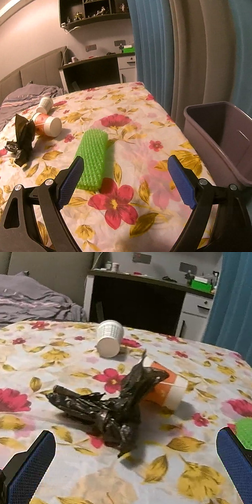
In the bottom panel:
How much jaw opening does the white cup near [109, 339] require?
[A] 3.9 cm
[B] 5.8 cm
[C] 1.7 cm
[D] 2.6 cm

[B]

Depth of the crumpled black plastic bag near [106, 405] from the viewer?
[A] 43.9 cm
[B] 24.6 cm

[B]

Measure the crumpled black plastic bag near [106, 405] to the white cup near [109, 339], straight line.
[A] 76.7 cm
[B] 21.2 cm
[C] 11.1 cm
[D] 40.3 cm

[B]

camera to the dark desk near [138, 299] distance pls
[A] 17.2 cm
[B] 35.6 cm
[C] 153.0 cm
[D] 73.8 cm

[C]

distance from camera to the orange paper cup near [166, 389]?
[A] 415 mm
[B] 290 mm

[B]

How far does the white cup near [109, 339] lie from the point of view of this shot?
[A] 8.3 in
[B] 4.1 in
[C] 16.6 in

[C]

